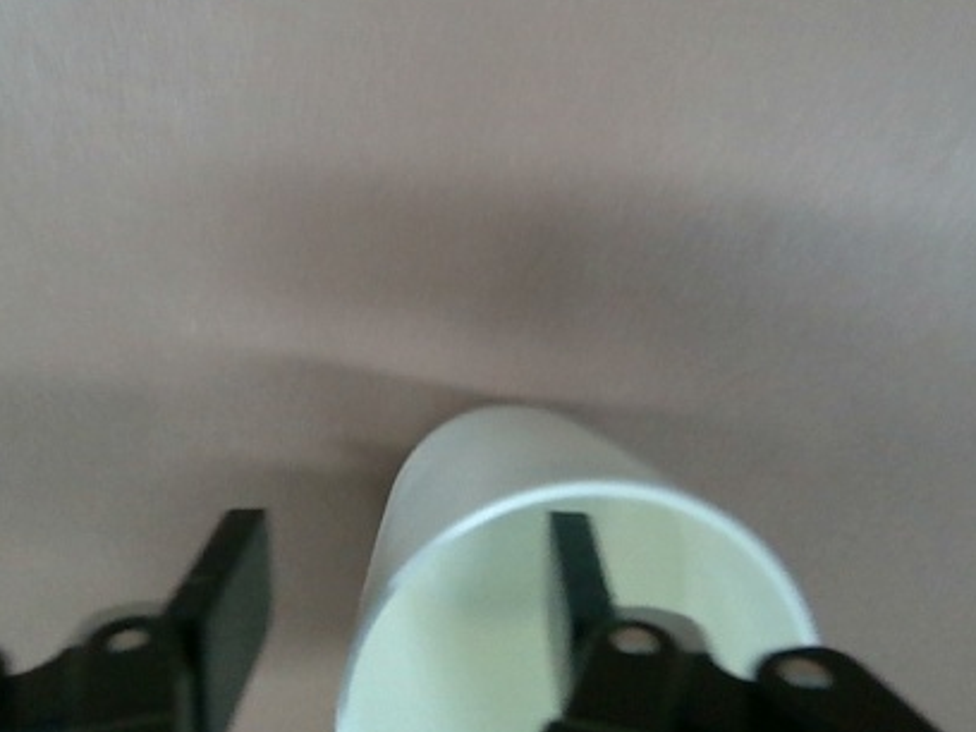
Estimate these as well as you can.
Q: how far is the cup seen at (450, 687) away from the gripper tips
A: 5.2 centimetres
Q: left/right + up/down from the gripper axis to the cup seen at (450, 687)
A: right: 0.8 centimetres; down: 3.8 centimetres
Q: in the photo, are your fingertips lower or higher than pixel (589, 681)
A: higher
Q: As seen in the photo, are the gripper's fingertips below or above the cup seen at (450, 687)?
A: above
